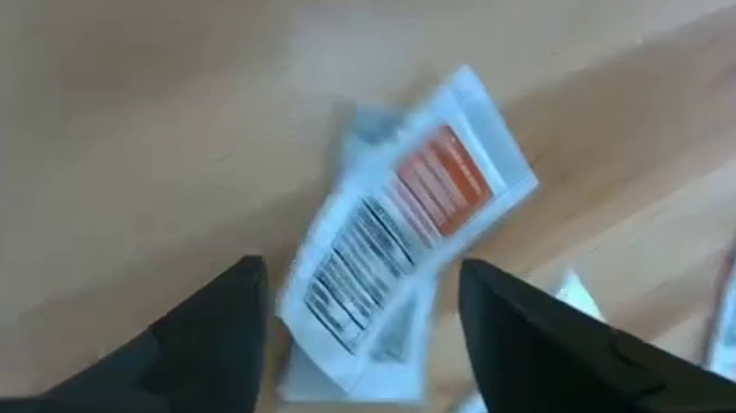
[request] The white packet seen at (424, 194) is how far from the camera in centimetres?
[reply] About 11.4 cm.
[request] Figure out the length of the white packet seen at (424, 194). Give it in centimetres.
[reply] 6.2 cm or so.
